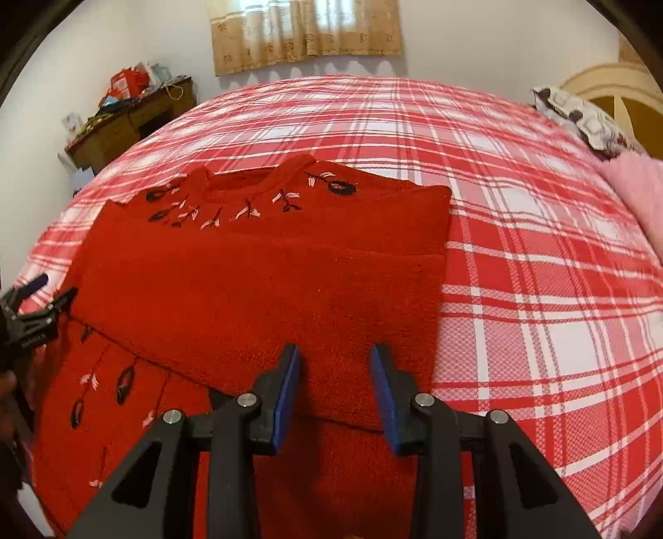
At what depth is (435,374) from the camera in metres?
0.12

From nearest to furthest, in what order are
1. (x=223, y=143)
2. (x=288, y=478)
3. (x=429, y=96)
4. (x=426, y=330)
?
1. (x=288, y=478)
2. (x=426, y=330)
3. (x=223, y=143)
4. (x=429, y=96)

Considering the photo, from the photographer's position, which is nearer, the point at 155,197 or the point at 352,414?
the point at 352,414

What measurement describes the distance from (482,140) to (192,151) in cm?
48.2

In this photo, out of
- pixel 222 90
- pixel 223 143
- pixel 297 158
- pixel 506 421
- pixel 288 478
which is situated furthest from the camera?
pixel 222 90

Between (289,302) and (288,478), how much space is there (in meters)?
0.09

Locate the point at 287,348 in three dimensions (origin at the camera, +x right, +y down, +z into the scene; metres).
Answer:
(-0.020, 0.028, 0.110)

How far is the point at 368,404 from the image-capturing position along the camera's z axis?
0.10m

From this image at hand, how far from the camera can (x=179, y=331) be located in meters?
0.13

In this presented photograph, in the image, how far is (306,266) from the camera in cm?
14.8

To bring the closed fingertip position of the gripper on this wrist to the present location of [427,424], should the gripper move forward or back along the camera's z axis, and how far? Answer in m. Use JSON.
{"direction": "back", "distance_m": 0.063}

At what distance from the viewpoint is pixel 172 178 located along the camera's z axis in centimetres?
28.8

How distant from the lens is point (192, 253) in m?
0.16

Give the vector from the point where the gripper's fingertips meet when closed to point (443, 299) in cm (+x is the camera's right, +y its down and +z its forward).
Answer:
(6.7, -2.8, 1.7)

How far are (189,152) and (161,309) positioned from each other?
1.166 ft

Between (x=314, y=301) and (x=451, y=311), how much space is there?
0.268ft

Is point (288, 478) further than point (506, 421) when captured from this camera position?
Yes

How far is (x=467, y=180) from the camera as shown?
223mm

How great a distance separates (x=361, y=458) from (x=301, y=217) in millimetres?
164

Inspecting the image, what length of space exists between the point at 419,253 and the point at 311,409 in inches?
4.28

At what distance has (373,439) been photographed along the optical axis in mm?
97

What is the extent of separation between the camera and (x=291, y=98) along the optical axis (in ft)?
1.73

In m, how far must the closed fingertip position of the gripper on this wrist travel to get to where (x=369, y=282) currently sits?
0.04

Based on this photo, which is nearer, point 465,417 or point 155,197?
point 465,417

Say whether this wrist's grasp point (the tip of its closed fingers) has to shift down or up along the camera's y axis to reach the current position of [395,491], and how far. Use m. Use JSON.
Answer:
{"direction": "down", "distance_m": 0.053}

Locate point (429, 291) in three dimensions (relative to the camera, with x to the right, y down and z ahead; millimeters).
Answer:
(53, 3, 132)

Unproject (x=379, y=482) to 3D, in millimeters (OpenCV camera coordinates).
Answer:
(20, 86, 85)
